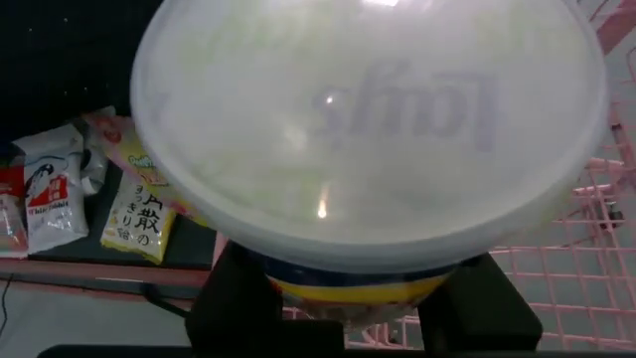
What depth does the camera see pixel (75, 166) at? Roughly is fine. 563 millimeters
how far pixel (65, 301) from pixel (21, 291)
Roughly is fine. 218 millimeters
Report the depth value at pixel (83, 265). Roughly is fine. 542 millimeters
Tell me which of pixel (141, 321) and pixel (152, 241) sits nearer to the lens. pixel (152, 241)
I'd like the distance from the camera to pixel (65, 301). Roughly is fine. 1131 millimeters
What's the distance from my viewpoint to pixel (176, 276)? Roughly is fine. 497 millimeters
